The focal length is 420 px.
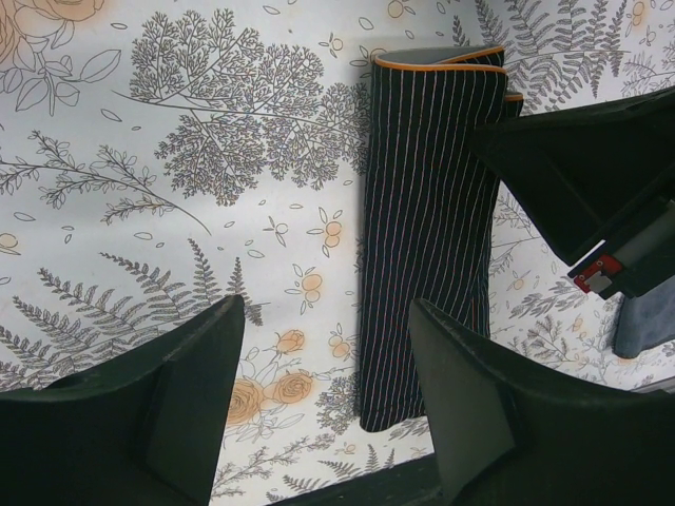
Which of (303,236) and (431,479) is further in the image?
(431,479)

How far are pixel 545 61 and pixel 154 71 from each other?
0.224 metres

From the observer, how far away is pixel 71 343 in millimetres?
221

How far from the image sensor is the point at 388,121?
20.6 cm

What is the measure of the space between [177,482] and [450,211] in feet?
0.652

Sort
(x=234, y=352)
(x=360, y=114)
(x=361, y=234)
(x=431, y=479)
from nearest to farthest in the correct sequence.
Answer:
1. (x=234, y=352)
2. (x=360, y=114)
3. (x=361, y=234)
4. (x=431, y=479)

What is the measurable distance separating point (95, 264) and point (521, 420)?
20.9cm

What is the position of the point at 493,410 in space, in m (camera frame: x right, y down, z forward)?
(0.030, 0.028, 0.074)

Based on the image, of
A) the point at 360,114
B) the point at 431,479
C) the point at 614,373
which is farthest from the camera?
the point at 614,373

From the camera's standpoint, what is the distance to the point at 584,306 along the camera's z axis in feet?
1.200

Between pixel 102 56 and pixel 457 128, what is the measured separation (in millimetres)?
166

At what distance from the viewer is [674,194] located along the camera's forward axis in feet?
0.449

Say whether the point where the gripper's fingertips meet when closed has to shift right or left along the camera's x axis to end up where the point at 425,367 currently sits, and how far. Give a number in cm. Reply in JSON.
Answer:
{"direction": "right", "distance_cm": 3.1}

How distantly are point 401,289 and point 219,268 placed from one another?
0.373 ft

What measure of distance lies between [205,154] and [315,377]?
0.554 feet

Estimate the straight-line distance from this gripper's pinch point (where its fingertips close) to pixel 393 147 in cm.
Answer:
10.5

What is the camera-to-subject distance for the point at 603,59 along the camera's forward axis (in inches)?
10.43

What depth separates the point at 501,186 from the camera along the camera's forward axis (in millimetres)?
279

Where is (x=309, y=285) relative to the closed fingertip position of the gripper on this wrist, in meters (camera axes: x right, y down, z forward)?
(-0.011, 0.000, 0.109)

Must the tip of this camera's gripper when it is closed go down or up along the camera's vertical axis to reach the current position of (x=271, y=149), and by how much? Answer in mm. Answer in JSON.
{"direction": "up", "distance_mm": 74}

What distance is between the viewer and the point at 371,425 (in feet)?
1.006

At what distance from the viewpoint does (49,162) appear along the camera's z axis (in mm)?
184

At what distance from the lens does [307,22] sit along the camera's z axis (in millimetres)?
197

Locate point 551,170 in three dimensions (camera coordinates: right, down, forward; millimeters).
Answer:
(97, -38, 180)

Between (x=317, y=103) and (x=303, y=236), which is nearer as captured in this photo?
(x=317, y=103)

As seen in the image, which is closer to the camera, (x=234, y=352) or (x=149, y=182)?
(x=234, y=352)

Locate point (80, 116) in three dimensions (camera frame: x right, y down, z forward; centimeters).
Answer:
(-11.0, -6.2, 18.1)
